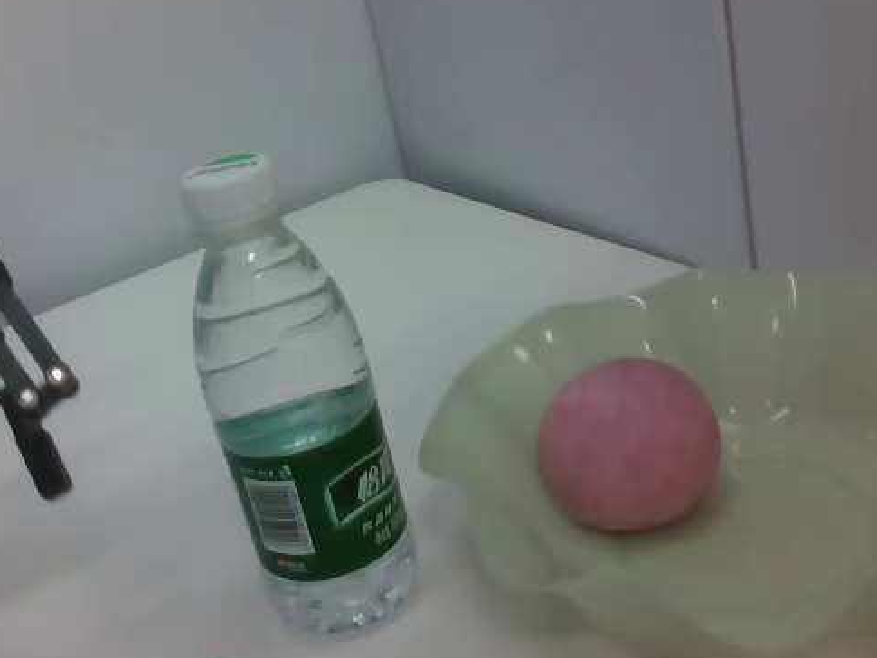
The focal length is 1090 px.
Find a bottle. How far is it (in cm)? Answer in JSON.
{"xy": [299, 429], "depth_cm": 37.5}
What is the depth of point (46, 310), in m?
0.85
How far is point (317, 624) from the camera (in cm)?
40.7
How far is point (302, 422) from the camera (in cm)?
37.5
